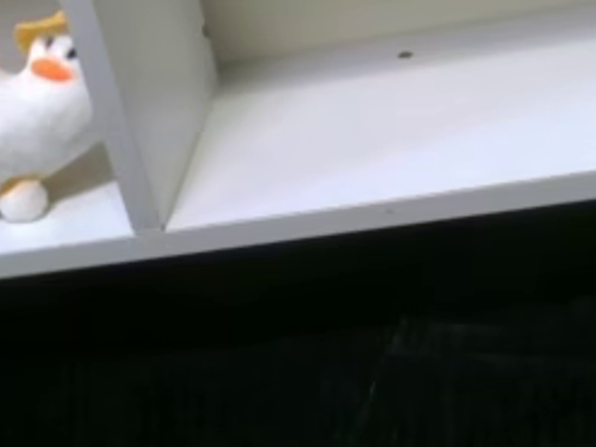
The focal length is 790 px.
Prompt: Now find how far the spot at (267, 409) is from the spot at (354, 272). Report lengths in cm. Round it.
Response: roughly 10 centimetres

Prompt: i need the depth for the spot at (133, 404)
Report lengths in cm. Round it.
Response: Depth: 37 centimetres.

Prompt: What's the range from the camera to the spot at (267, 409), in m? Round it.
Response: Approximately 0.35 metres.

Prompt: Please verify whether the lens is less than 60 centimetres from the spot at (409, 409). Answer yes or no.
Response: yes

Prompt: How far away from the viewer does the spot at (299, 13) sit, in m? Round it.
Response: I'd estimate 0.48 metres.

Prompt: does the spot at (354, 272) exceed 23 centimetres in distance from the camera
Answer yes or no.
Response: yes

